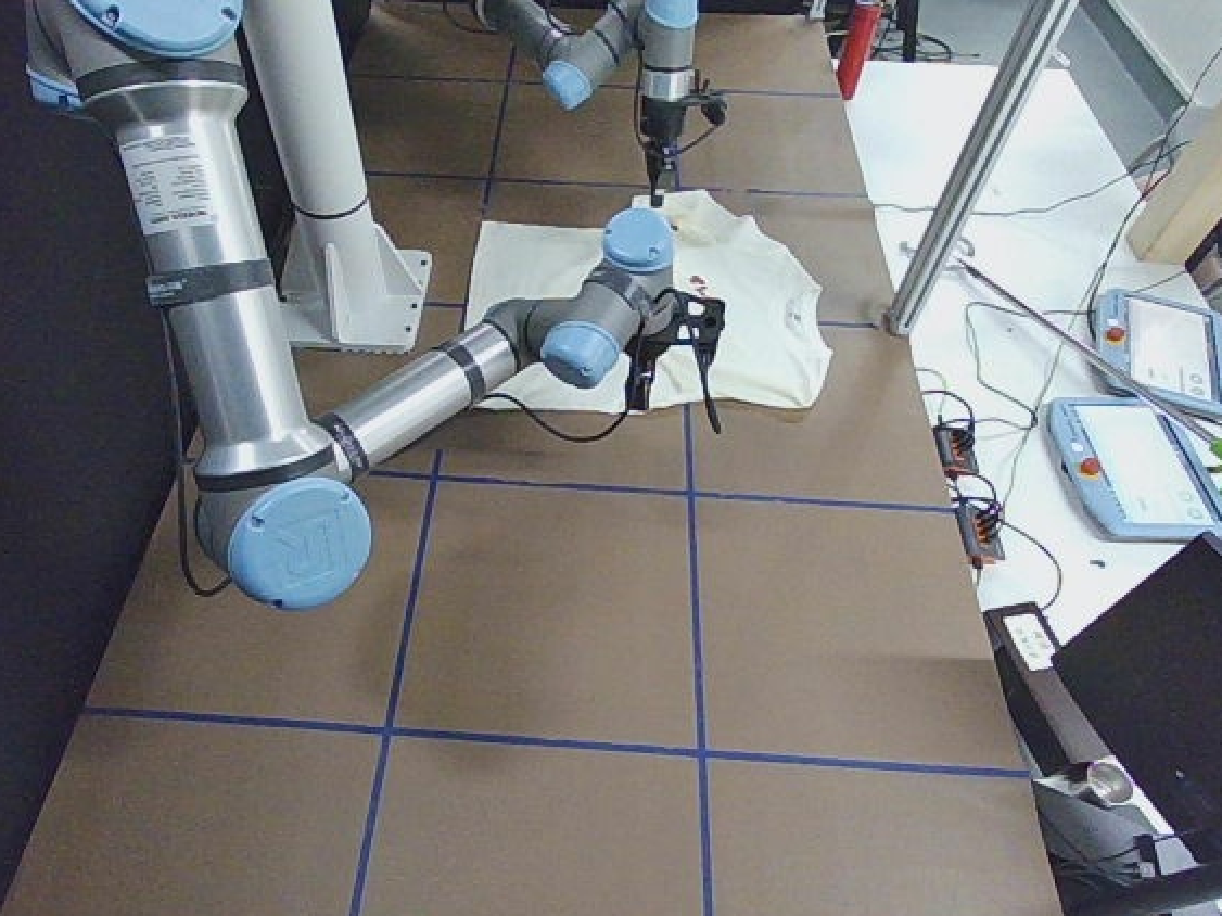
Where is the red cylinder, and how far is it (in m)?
(864, 31), 1.964 m
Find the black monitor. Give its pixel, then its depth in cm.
(1153, 678), 87.4 cm
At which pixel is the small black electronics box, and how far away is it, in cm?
(953, 443), 138.0 cm
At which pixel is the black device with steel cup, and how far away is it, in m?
(1121, 875), 0.979 m
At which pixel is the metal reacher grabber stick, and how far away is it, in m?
(1207, 417), 1.447 m
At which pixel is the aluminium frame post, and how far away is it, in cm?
(973, 176), 117.4 cm
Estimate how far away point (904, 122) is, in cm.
204.2
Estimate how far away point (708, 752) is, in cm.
100.4
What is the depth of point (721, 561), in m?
1.17
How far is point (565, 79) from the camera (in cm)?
128.5
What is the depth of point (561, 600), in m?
1.13
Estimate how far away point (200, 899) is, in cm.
90.9
